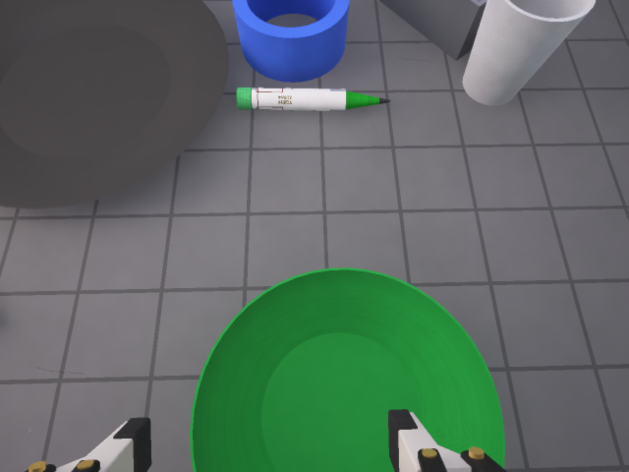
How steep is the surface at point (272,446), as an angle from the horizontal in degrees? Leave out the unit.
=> 0
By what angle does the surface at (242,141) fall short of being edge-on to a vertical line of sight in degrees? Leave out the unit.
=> 90
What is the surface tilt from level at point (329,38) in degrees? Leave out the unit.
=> 90
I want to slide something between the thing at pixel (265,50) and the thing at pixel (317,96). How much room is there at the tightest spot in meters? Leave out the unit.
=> 0.02
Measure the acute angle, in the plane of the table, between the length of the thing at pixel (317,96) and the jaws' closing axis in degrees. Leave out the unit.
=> 2
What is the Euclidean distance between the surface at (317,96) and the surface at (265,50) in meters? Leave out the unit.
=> 0.06
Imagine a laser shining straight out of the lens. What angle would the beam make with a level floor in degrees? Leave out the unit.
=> 68
